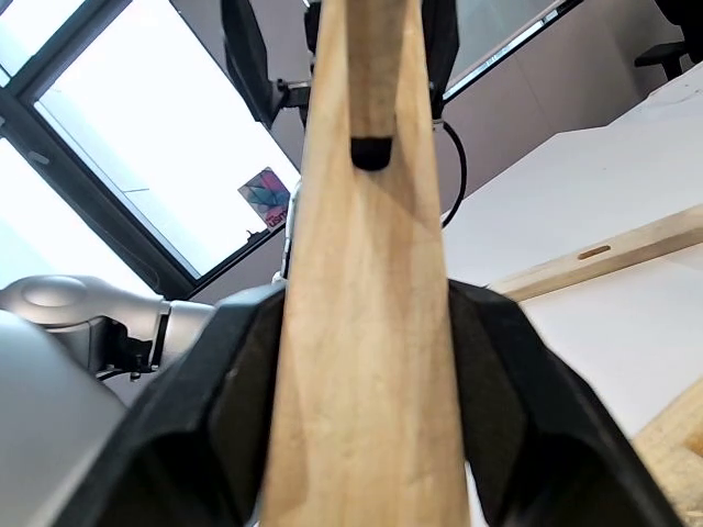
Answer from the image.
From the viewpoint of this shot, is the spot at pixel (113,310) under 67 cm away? yes
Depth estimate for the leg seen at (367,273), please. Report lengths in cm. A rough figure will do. 8 cm from the camera.
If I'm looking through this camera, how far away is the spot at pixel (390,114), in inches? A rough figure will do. The spot at pixel (390,114) sits about 3 in away.
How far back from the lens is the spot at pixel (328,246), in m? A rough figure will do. Around 0.09 m.
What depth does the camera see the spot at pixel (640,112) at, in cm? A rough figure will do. The depth is 62 cm.
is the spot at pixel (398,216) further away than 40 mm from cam yes
